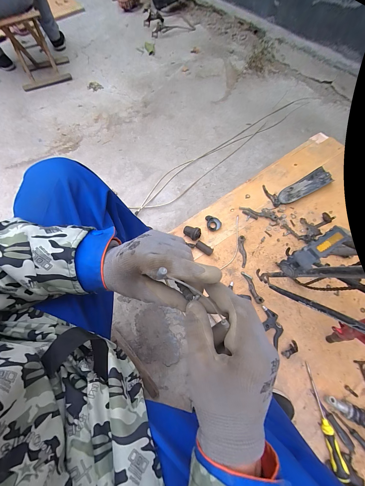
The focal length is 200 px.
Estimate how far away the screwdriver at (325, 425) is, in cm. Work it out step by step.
Edges: (305, 363), (349, 482)
Real span parallel to the image plane ≈ 34.7 cm
Span in the image = √((349 − 305)² + (482 − 363)²) = 127 px
Distance from the camera = focal length × real span / span in the image = 200 × 34.7 / 127 = 54.6 cm
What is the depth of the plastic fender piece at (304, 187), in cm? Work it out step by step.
Edges: (279, 202), (329, 172)
Real span parallel to the image plane ≈ 24.9 cm
Span in the image = √((329 − 279)² + (202 − 172)²) = 58 px
Distance from the camera = focal length × real span / span in the image = 200 × 24.9 / 58 = 85.9 cm
